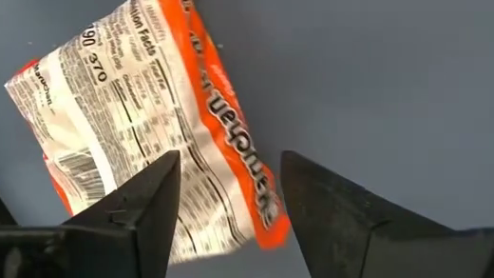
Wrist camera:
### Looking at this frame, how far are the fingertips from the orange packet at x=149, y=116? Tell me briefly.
3.7 centimetres.

